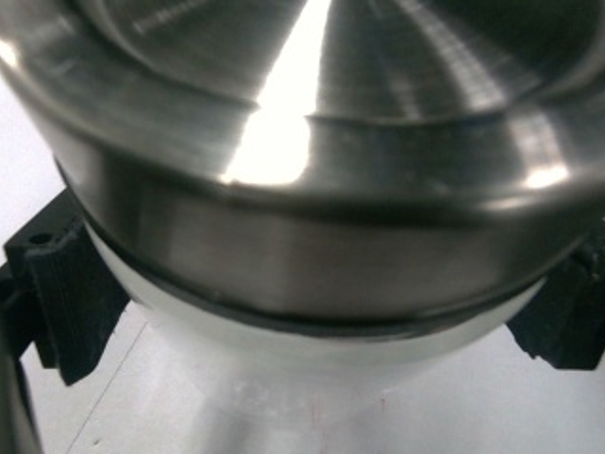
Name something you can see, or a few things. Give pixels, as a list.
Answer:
- brushed metal lid [318, 142]

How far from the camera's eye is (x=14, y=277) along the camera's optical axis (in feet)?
0.233

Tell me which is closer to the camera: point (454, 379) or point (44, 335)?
point (44, 335)

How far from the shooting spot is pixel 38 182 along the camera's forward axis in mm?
215

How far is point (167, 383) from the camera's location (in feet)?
0.557

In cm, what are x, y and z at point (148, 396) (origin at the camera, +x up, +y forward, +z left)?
(-7.1, 16.6, 6.4)

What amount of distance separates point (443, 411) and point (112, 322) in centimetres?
14.5

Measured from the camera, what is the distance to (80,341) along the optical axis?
0.076 m

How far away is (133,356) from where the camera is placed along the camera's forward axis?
17.4 cm

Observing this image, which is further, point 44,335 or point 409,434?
point 409,434

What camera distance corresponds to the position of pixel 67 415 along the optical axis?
0.523 feet

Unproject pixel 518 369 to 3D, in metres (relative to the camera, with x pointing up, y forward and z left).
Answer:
(-0.064, 0.189, -0.096)

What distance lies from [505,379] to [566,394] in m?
0.026

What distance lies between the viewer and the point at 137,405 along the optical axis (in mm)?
164

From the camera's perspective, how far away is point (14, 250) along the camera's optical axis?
0.069 meters

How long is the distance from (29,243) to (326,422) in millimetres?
138

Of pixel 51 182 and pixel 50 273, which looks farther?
pixel 51 182
